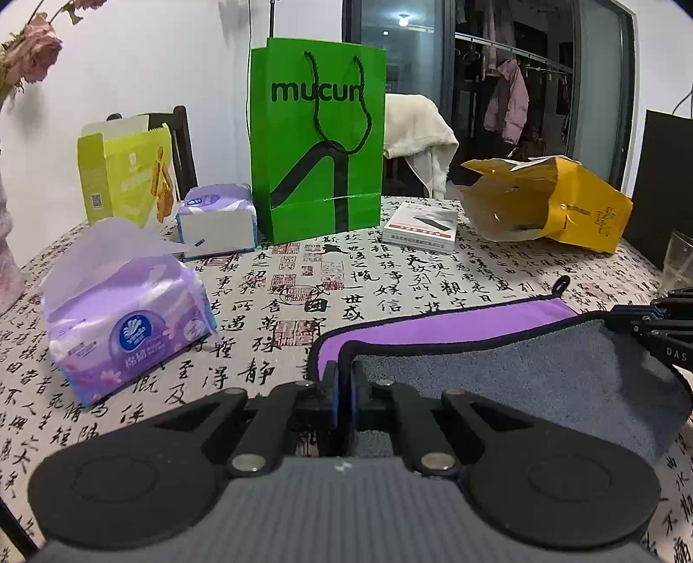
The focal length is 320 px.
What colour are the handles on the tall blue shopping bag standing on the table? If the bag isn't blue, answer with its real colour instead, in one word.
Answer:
Green
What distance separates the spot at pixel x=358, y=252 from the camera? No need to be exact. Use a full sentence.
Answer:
The z-distance from the camera to the spot at pixel x=358, y=252 is 0.40 metres.
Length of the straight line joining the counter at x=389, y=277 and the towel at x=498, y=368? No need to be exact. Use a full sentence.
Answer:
The counter at x=389, y=277 and the towel at x=498, y=368 sit about 0.17 metres from each other.
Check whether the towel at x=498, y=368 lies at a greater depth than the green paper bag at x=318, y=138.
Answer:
No.
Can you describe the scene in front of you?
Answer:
I'm looking at a table with a cloth covered in Chinese characters, and a grey and purple item with black edging lies in front of my gripper. Further back are packs of tissues, a tall shopping bag, a small white box and some yellow packaging. Behind the table there are white walls and an open area with clothes hanging on a rail.
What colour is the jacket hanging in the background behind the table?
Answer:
Pink
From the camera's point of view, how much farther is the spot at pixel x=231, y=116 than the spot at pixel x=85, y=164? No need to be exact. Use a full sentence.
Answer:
From the viewpoint, the spot at pixel x=231, y=116 is farther than the spot at pixel x=85, y=164 by approximately 1.13 metres.
